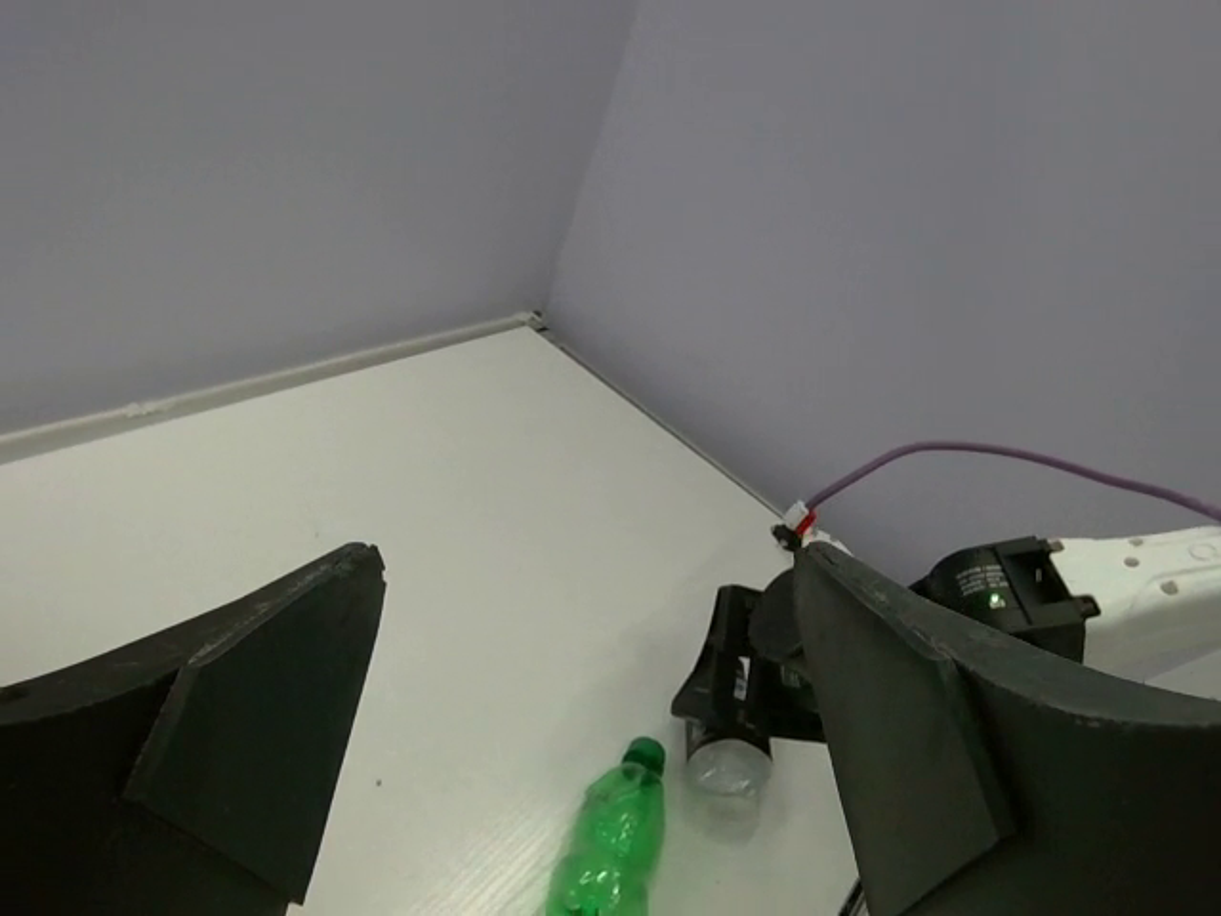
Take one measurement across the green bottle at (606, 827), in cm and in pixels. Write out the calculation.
True size ≈ 5.9 cm
Edges: (574, 821), (662, 839)
Size in the image = √((662 - 574)² + (839 - 821)²) = 90 px
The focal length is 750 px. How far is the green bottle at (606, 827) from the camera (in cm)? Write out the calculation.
Depth = focal length × true size / size in the image = 750 × 5.9 / 90 = 49.2 cm
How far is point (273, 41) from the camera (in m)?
0.590
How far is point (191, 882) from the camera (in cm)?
8.4
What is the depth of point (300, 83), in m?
0.626
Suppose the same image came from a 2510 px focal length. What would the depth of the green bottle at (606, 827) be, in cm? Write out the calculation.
Depth = focal length × true size / size in the image = 2510 × 5.9 / 90 = 164.5 cm
